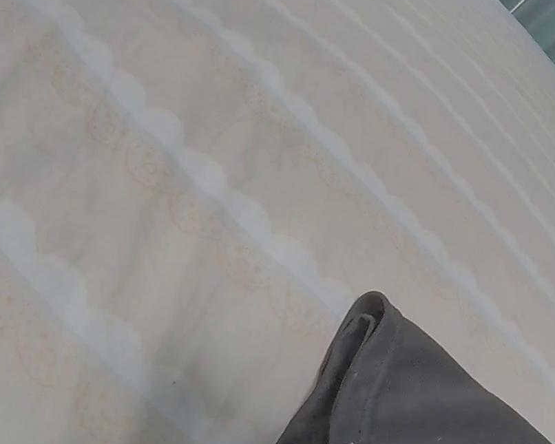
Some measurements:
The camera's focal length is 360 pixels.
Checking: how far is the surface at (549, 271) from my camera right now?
approx. 253 millimeters
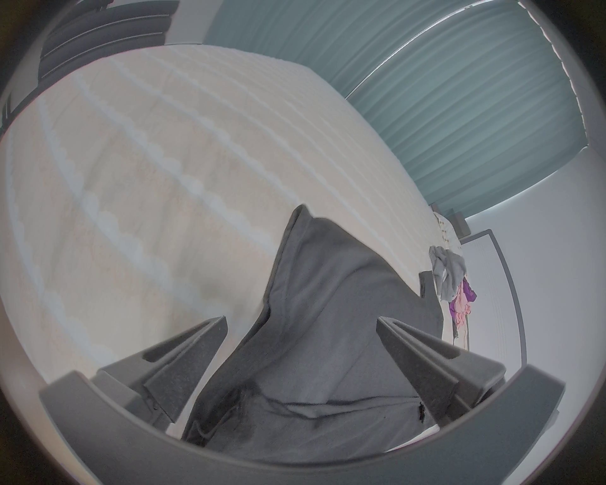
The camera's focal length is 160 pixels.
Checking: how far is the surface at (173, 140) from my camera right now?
approx. 129 millimeters
